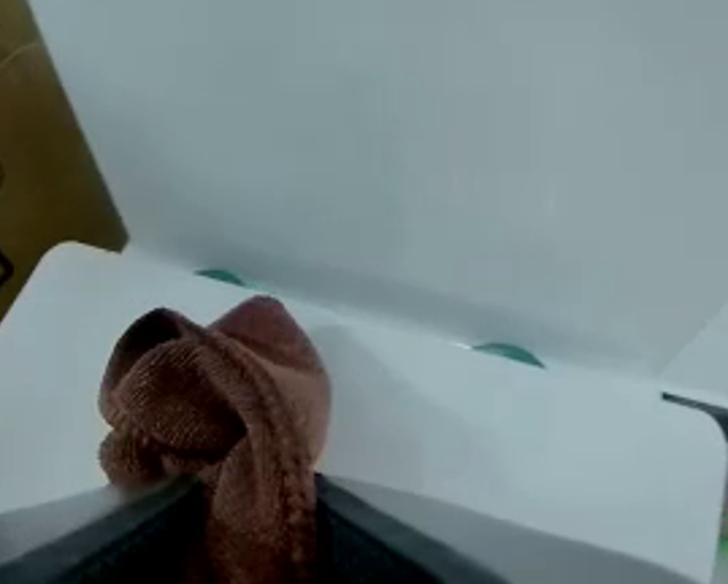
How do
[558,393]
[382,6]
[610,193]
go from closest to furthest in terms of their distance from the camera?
[382,6]
[610,193]
[558,393]

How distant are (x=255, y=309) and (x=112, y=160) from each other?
147 mm

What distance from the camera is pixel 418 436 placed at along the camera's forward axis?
0.15 m

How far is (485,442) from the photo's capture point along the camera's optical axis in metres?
0.15

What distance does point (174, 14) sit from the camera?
0.12 metres

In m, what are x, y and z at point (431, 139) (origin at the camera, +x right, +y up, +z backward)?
(0.025, 0.053, -0.141)

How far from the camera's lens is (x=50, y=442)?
140 mm

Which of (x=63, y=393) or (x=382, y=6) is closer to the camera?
(x=382, y=6)

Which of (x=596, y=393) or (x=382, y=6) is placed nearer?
(x=382, y=6)

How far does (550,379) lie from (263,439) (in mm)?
122

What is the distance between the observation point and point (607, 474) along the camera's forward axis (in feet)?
0.48

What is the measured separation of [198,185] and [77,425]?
130mm

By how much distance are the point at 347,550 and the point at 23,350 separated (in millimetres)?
189

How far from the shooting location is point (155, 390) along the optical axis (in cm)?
10.1

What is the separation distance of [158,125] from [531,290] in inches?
7.35

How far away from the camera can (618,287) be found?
16.7cm

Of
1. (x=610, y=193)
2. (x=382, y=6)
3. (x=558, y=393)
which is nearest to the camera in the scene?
(x=382, y=6)

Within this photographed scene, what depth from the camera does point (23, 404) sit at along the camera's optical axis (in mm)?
148

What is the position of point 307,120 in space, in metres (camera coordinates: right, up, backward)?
(-0.020, 0.065, -0.147)

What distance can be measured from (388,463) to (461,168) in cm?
10.9

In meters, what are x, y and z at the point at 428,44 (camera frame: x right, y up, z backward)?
(0.023, 0.075, -0.116)

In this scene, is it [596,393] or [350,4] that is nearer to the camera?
[350,4]

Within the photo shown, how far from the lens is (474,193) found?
15.3 cm
